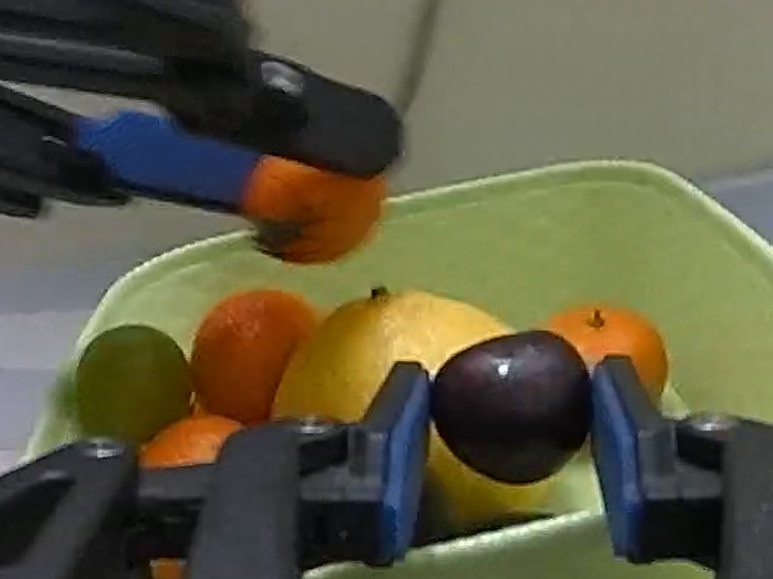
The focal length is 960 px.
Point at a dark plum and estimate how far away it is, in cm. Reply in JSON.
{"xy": [513, 407], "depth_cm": 13.2}
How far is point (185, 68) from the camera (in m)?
0.141
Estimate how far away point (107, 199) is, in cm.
20.3
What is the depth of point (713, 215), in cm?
24.3
